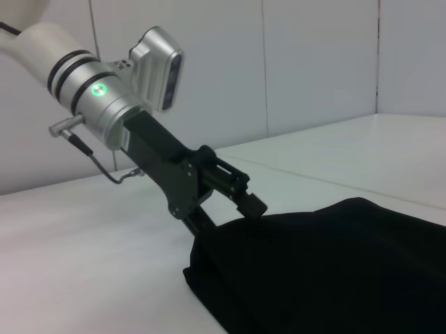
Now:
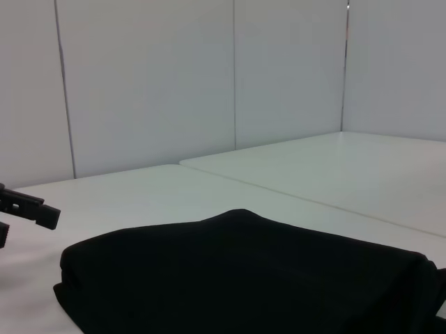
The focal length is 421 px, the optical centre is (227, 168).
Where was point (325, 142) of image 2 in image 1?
[359, 125]
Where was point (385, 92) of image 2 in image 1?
[421, 71]
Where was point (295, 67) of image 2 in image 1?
[327, 50]
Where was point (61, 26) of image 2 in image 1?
[97, 26]
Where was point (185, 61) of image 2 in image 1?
[216, 52]
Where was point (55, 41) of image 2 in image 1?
[92, 40]
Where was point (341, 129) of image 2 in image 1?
[376, 111]
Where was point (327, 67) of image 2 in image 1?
[360, 48]
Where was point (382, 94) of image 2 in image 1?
[418, 74]
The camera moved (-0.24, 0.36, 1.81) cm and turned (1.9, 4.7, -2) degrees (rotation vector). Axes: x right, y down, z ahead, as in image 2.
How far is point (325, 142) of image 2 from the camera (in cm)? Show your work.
Same point in image 1: (359, 125)
Lens distortion: small
With the camera's turn undone = (359, 125) rotated by (-1.9, -4.7, 2) degrees = (323, 144)
Shift in x = 323 - 325 = -2 px, too small to triangulate
Depth ≈ 107.9 cm
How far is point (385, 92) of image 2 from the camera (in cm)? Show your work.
Same point in image 1: (421, 71)
Lens distortion: small
With the camera's turn undone = (421, 71) rotated by (-1.9, -4.7, 2) degrees = (382, 95)
Shift in x = 382 - 385 = -3 px, too small to triangulate
Depth ≈ 110.0 cm
